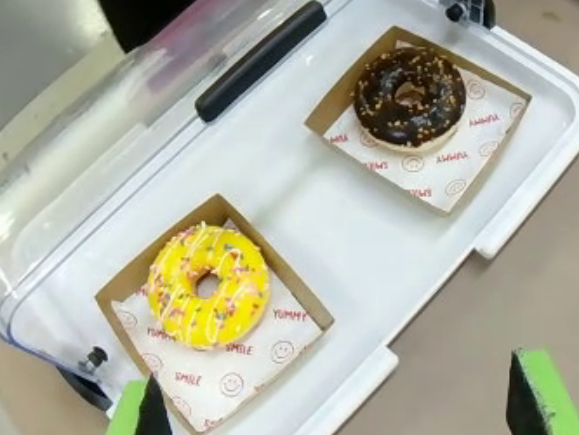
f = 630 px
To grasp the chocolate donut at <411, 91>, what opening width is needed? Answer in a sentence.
I'd say 9.1 cm.
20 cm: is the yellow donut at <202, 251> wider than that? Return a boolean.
false
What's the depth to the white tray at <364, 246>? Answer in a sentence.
Its depth is about 48.8 cm.
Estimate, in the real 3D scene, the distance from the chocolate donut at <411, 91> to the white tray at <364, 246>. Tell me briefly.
13.8 cm
